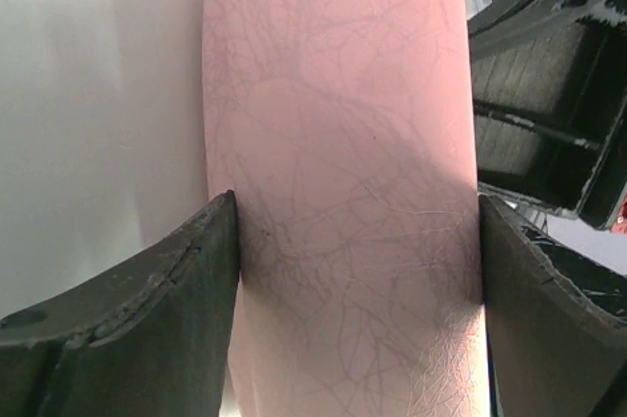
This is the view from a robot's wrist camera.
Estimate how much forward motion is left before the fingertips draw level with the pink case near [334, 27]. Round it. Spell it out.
One inch
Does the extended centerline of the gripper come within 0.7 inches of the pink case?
No
